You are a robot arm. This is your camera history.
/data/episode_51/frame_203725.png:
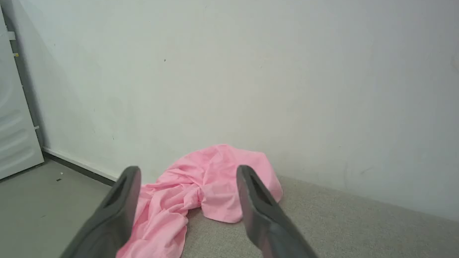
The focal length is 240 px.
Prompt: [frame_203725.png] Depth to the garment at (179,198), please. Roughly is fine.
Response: 0.37 metres.

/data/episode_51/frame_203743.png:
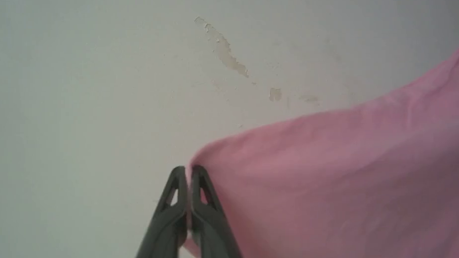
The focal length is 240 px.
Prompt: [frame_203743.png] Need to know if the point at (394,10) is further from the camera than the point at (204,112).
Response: Yes.

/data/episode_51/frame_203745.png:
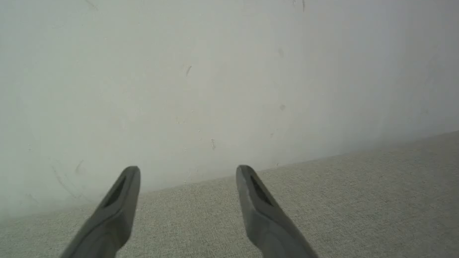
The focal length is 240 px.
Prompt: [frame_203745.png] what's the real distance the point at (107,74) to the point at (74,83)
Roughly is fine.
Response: 0.05 metres.

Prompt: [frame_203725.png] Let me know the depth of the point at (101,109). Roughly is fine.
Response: 0.85 metres.

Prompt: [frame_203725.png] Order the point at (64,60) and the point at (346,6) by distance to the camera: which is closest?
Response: The point at (346,6).

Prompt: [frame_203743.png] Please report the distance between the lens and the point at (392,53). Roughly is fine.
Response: 0.29 metres.

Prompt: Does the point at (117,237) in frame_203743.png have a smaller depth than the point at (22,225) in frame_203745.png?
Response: Yes.

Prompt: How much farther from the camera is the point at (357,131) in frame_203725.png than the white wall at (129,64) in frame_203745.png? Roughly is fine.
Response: 0.21 metres.

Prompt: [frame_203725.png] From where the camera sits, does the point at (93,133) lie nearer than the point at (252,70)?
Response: No.

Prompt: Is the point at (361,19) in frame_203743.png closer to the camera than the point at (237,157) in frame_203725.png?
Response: Yes.

